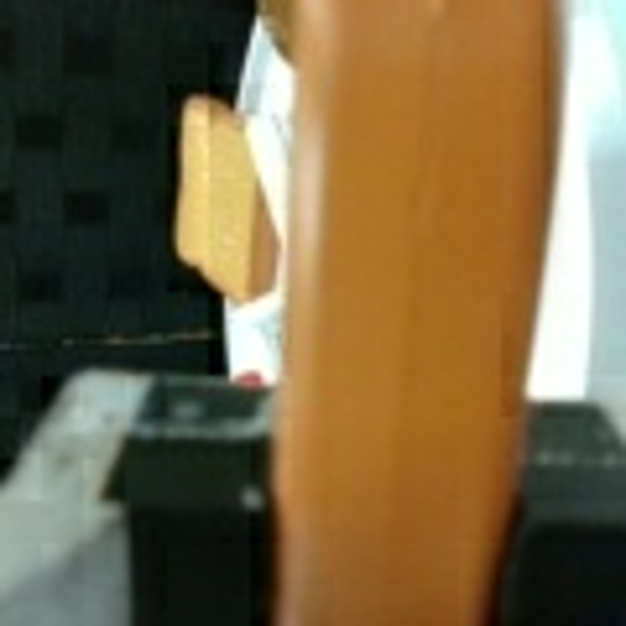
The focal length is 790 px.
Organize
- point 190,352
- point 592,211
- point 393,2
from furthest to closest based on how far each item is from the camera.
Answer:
point 190,352
point 592,211
point 393,2

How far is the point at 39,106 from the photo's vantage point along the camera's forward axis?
641 mm

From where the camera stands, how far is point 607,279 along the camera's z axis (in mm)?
153

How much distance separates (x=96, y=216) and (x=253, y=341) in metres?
0.357

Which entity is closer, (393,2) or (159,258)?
(393,2)

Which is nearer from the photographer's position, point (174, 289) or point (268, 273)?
point (268, 273)

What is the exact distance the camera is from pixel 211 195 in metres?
0.375

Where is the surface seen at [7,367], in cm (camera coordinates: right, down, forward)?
(-29.8, 2.7, 71.8)

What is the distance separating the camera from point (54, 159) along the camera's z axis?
0.660 metres

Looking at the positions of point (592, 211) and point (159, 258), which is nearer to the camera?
point (592, 211)

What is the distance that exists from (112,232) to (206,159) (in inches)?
13.70

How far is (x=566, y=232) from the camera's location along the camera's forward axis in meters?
0.168

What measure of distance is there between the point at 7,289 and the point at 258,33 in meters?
0.440

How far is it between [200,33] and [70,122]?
0.422 ft

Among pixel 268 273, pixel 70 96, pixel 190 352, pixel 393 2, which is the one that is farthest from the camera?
pixel 190 352

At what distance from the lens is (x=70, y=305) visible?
0.713 m

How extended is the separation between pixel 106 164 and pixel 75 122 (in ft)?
0.131

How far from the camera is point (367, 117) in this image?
4.3 centimetres

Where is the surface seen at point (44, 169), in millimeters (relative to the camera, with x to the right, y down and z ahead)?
(-244, -139, 662)

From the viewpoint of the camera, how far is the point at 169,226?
2.318 ft

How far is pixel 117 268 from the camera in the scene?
0.711 metres

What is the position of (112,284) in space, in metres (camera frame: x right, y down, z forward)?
(-0.204, -0.048, 0.715)

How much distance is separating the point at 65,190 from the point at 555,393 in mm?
588
